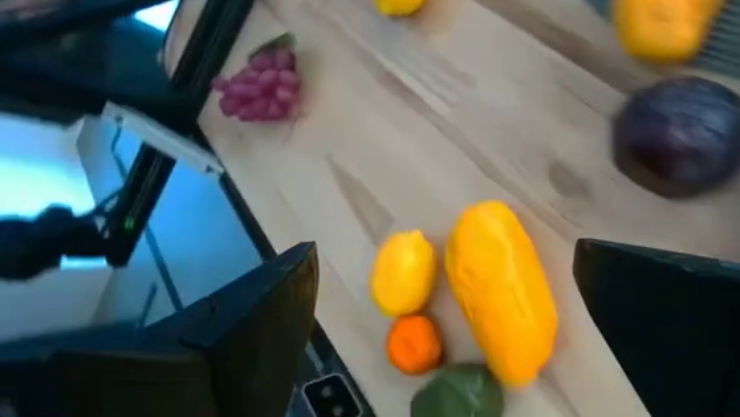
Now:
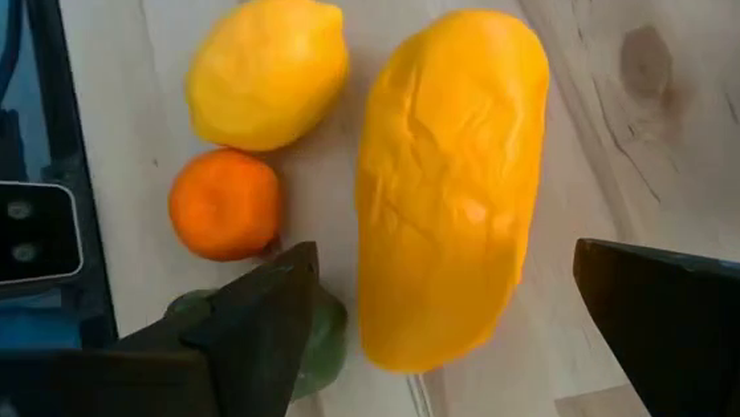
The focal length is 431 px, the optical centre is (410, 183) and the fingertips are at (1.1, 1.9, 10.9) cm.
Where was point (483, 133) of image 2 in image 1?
[494, 261]
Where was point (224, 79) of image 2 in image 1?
[387, 286]
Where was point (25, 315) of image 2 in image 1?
out of view
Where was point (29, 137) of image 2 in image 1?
[309, 357]
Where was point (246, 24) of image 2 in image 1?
[385, 259]
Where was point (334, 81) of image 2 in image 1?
[431, 263]
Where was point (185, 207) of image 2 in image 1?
[396, 352]
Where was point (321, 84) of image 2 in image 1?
[426, 268]
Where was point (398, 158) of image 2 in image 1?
[467, 288]
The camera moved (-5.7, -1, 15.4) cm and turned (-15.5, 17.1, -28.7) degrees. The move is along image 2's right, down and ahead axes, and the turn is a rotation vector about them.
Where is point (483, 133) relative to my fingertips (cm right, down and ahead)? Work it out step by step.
Same point in image 1: (494, 261)
Lens distortion: small
Without the rotation = (494, 261) rotated by (15.5, -17.1, 28.7) degrees = (350, 146)
Parallax in x = 350 − 483 = -133 px
Pixels from centre = 350 − 410 = -60 px
Depth = (focal length × move right − pixels from centre × move ahead) ÷ parallax = (431 × (-5.7) − (-60) × 15.4) ÷ (-133) = (-2456.7 − (-924)) ÷ (-133) = -1532.7 ÷ (-133) = 11.5 cm
Right of the camera = (x − centre x) × depth ÷ focal length = (483 − 410) × 11.5 ÷ 431 = 1.9 cm
Down from the camera = (y − centre y) × depth ÷ focal length = (133 − 183) × 11.5 ÷ 431 = -1.3 cm
Offset = (right, down, depth) − fingertips = (1.9, -1.3, 11.5) − (1.1, 1.9, 10.9) = (0.8, -3.2, 0.6) cm
Would the fingertips close on that exact spot? no
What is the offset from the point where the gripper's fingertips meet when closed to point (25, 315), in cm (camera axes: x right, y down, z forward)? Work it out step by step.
Same point in image 1: out of view, so can't triangulate
Depth ≈ 20.1 cm
Right of the camera ≈ -18.2 cm
Down from the camera ≈ 6.2 cm
Offset = (right, down, depth) − fingertips = (-18.2, 6.2, 20.1) − (1.1, 1.9, 10.9) = (-19.3, 4.3, 9.2) cm
Would the fingertips close on that exact spot? no
